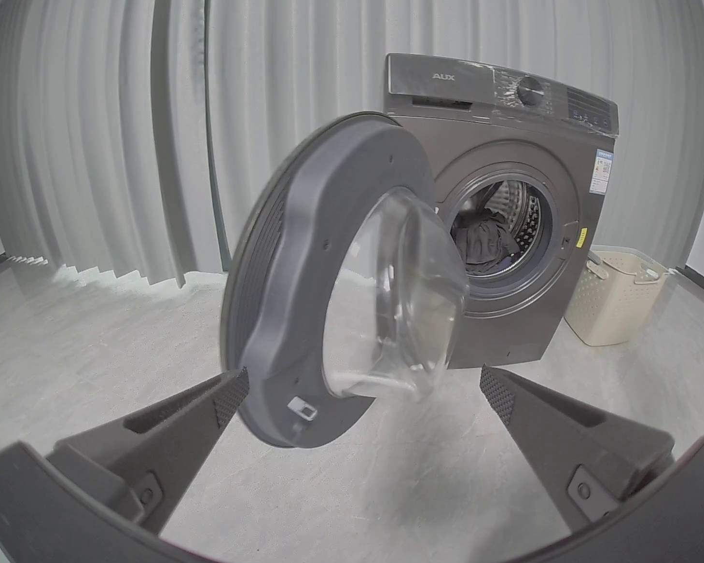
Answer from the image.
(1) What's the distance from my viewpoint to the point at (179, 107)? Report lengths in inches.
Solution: The camera is 29.9 inches from the point at (179, 107).
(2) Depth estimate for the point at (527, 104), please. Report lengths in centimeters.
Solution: 35.6 centimeters from the camera.
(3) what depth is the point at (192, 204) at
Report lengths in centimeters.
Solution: The depth is 100.3 centimeters.
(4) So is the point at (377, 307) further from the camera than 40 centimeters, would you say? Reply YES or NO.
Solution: NO
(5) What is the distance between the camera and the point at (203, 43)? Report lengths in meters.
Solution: The point at (203, 43) sits about 0.641 meters away.
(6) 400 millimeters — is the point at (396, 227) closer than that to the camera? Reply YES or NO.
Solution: YES
